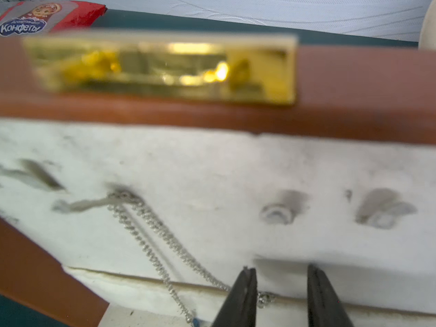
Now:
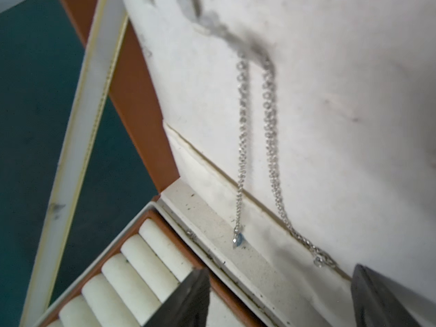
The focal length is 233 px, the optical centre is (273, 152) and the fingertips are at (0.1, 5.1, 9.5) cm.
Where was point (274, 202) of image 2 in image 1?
[204, 279]
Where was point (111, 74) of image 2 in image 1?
out of view
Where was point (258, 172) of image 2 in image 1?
[177, 265]
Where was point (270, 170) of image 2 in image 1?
[184, 260]
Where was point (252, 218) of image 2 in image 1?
[196, 300]
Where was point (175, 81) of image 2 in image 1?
[57, 231]
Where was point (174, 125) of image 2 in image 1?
[77, 264]
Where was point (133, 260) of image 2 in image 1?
out of view
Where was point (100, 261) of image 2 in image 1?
out of view
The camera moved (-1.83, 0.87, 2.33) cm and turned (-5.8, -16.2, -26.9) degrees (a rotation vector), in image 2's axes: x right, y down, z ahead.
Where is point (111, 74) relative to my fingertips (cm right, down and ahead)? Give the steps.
In image 1: out of view, so can't triangulate
Estimated depth ≈ 10.3 cm
Right of the camera ≈ -7.2 cm
Down from the camera ≈ -3.2 cm
From the fingertips = (right, down, depth) - fingertips = (-7.2, -3.2, 10.3) - (0.1, 5.1, 9.5) = (-7.3, -8.3, 0.8) cm
Between the fingers? no
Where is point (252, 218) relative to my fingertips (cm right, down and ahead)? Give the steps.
In image 1: (196, 300)
Lens distortion: small, but non-square pixels can throw off triangulation
Estimated depth ≈ 12.2 cm
Right of the camera ≈ -1.1 cm
Down from the camera ≈ 3.2 cm
From the fingertips = (right, down, depth) - fingertips = (-1.1, 3.2, 12.2) - (0.1, 5.1, 9.5) = (-1.2, -1.9, 2.7) cm
Between the fingers? no
